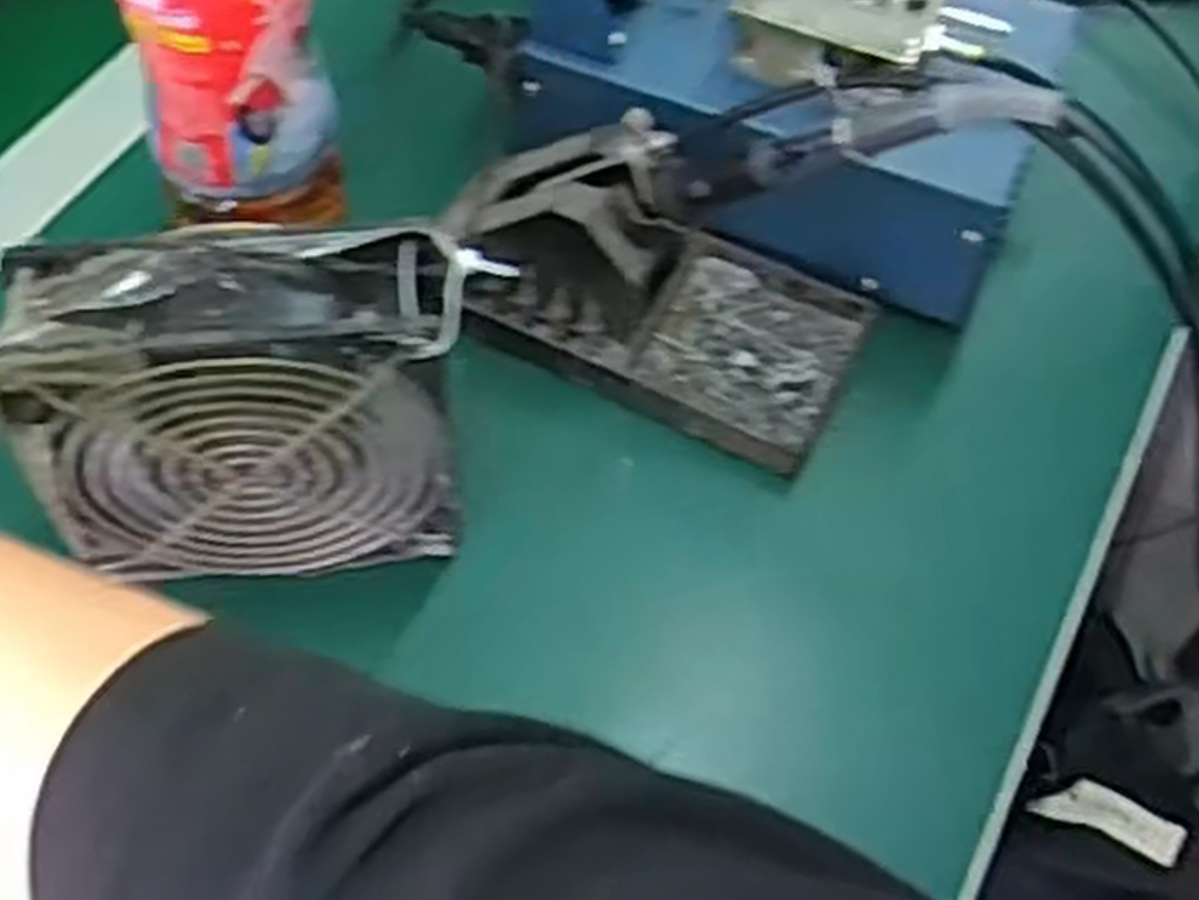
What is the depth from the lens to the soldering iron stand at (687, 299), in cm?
47.4
